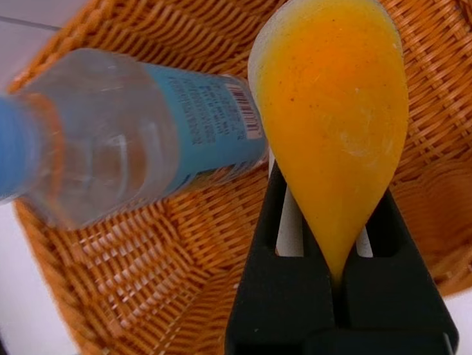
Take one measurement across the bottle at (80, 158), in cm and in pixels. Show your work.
Actual span ≈ 5.6 cm
Endpoints: (55, 65), (97, 220)
Span in pixels = √((97 − 55)² + (220 − 65)²) = 161 px
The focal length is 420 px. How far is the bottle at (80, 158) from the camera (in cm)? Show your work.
Distance from the camera = focal length × actual span / span in pixels = 420 × 5.6 / 161 = 14.6 cm
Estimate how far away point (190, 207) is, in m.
0.287
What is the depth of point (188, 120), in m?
0.170
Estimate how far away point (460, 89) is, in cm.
21.2
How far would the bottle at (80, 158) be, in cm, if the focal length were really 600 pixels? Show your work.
Distance from the camera = focal length × actual span / span in pixels = 600 × 5.6 / 161 = 20.9 cm
